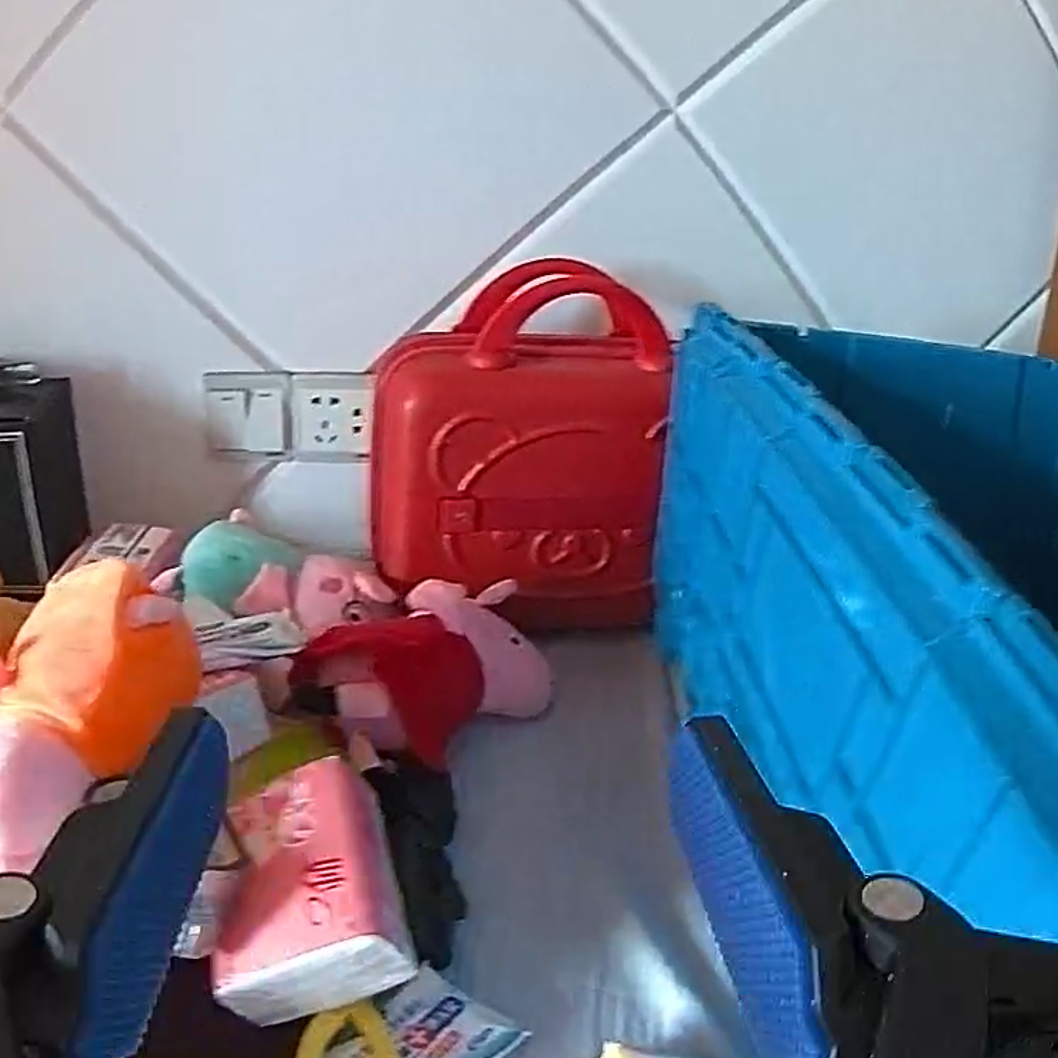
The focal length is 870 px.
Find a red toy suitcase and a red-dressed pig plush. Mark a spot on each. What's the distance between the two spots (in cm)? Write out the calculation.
Red toy suitcase: at (515, 480), depth ~ 64.4 cm
Red-dressed pig plush: at (430, 664), depth ~ 54.7 cm
Gap across the image ~ 13.4 cm
Depth gap = 64.4 - 54.7 = 9.7 cm
Total distance = sqrt(gap across the image**2 + depth gap**2) = sqrt(13.4**2 + 9.7**2) = 16.5 cm
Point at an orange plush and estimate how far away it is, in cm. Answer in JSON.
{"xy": [104, 664], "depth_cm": 39.9}
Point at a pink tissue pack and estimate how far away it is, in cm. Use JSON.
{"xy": [302, 891], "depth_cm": 36.3}
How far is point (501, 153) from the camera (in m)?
0.699
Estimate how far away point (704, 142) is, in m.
0.702
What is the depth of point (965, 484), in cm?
59.6
